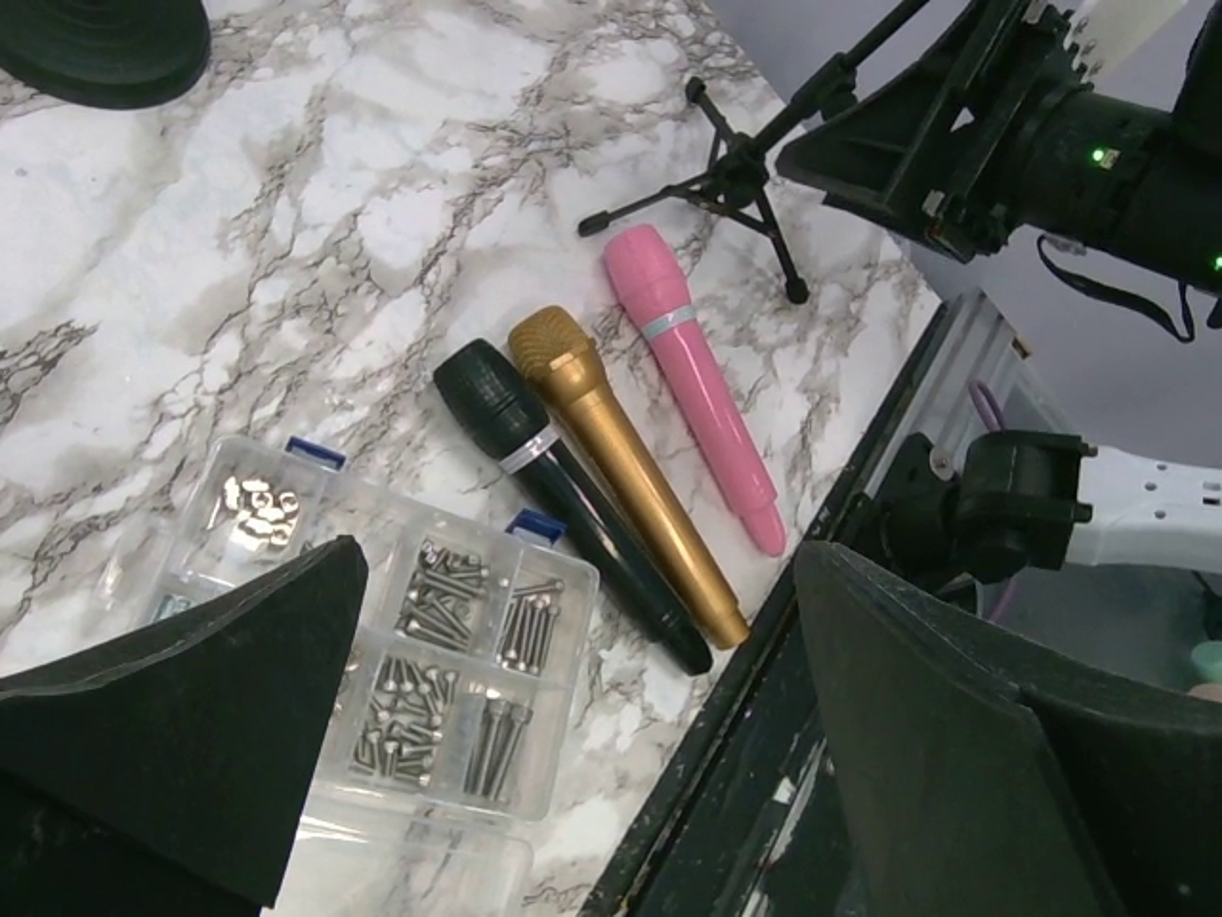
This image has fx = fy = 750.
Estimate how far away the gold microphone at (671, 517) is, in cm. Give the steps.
Real size ≈ 22.9 cm
Endpoints: (530, 318), (748, 625)
Apparent size = sqrt((748 - 530)^2 + (625 - 318)^2) = 377 px
Distance = focal length * real size / apparent size = 750 * 22.9 / 377 = 45.6 cm
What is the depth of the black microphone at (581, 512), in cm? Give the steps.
Real size ≈ 23.6 cm
Endpoints: (454, 355), (709, 670)
Apparent size = sqrt((709 - 454)^2 + (670 - 355)^2) = 405 px
Distance = focal length * real size / apparent size = 750 * 23.6 / 405 = 43.7 cm
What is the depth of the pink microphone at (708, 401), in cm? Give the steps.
Real size ≈ 23.8 cm
Endpoints: (624, 231), (783, 551)
Apparent size = sqrt((783 - 624)^2 + (551 - 231)^2) = 357 px
Distance = focal length * real size / apparent size = 750 * 23.8 / 357 = 50.0 cm
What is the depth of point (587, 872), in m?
0.399
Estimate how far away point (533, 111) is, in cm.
51.6
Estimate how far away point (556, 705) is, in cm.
40.7
